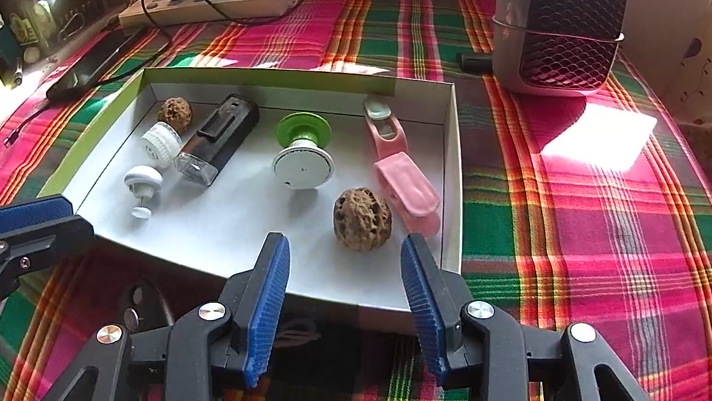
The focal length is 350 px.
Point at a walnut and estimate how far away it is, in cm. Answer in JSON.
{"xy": [363, 218], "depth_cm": 16.0}
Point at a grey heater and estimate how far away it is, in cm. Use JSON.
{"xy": [560, 16], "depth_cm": 20.5}
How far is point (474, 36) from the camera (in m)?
0.343
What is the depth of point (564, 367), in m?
0.057
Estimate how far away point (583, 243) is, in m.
0.168
